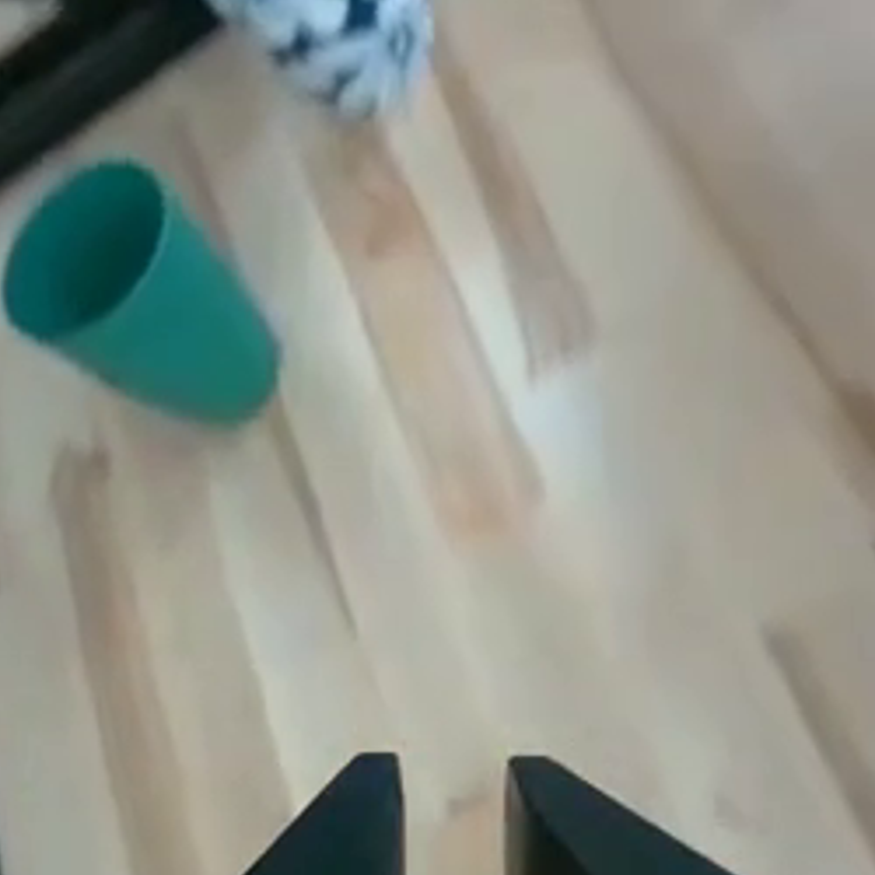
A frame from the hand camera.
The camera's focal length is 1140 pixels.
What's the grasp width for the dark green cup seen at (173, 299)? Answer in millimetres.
66 millimetres

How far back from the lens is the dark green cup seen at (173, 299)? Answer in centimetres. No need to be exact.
41 centimetres

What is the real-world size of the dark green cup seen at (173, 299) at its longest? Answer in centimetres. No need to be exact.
11 centimetres

